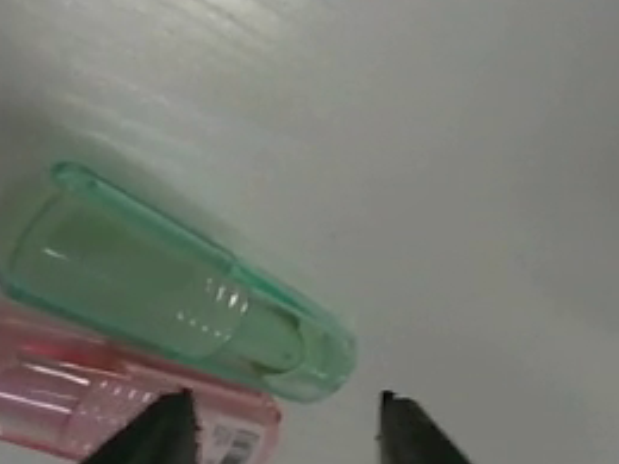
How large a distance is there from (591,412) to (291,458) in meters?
0.097

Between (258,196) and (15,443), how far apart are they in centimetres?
7.2

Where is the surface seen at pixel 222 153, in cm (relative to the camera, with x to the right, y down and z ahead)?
(-1.7, -1.5, 18.6)

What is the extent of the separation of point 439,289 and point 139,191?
8.0cm

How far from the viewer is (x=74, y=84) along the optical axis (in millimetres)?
168

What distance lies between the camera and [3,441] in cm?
19.2

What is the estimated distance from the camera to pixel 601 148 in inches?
8.95

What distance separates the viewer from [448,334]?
232 mm

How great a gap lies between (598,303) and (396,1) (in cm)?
10.9

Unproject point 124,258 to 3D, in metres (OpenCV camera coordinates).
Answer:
(-0.035, 0.005, 0.179)

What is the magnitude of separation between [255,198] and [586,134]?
85 mm

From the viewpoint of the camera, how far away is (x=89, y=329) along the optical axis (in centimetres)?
18.4

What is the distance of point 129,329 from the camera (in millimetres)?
185

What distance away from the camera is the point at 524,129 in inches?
8.46

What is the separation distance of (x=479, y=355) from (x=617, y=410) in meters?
0.063

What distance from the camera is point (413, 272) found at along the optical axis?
219 millimetres

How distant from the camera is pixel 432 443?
0.117 metres

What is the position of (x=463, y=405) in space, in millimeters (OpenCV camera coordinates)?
(41, 46, 246)
